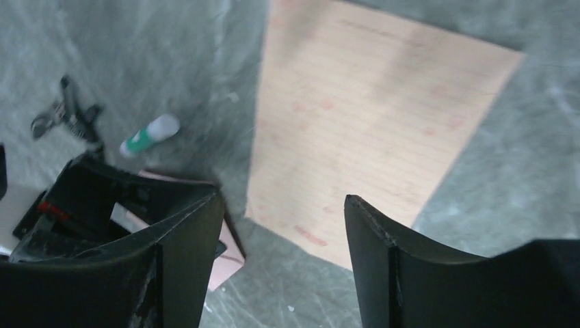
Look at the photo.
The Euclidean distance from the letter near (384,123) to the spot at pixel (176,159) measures 21cm.
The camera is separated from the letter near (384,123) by 19cm.
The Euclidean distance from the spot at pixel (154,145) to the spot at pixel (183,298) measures 25cm.
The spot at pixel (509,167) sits 18cm from the camera.
